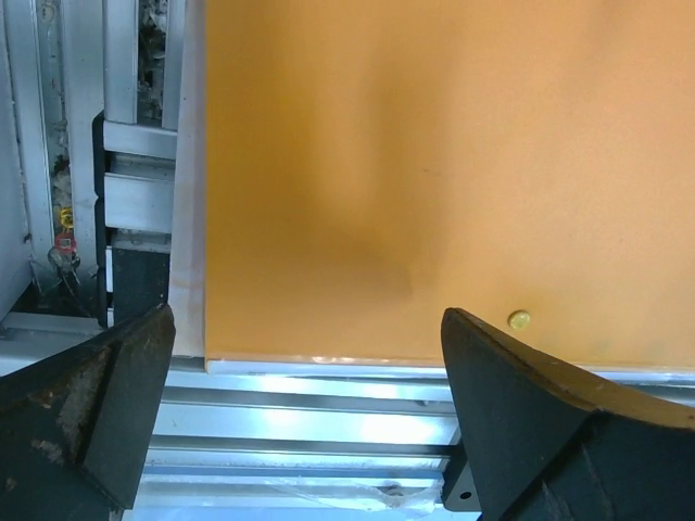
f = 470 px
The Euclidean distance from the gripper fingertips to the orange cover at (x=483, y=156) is 7.6 cm.
